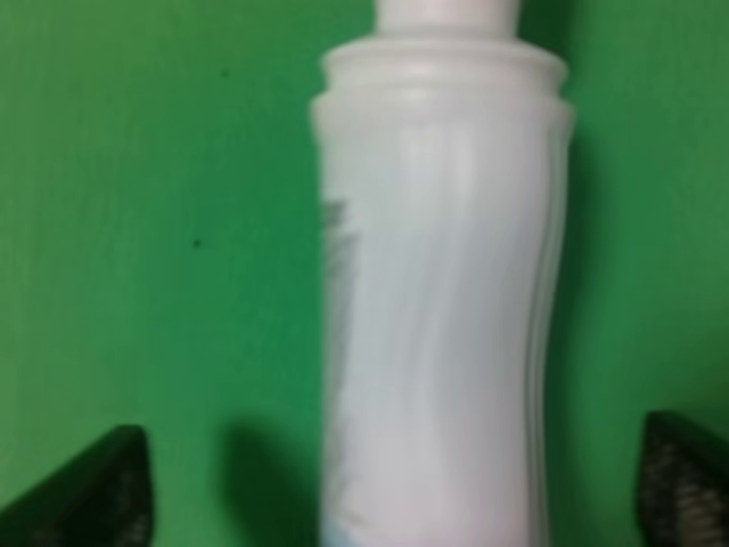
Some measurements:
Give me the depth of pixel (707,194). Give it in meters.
0.148
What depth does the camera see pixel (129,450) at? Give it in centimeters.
10.5
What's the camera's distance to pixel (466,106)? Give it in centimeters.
11.2
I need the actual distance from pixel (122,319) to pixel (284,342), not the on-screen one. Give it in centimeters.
3.5
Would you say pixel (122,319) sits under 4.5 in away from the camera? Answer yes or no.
No.
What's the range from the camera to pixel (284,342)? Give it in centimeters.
14.8
